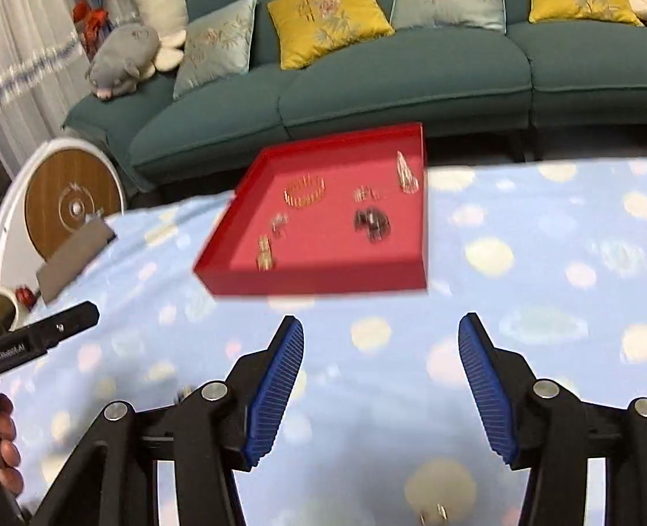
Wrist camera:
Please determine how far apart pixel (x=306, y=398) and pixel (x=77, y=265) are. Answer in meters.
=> 0.544 meters
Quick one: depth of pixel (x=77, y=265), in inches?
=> 22.1 inches
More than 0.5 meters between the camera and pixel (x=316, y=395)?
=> No
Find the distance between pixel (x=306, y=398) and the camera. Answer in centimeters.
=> 27.5 centimeters
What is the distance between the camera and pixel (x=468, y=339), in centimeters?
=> 10.2 centimeters
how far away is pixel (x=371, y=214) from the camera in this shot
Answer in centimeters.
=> 38.4 centimeters
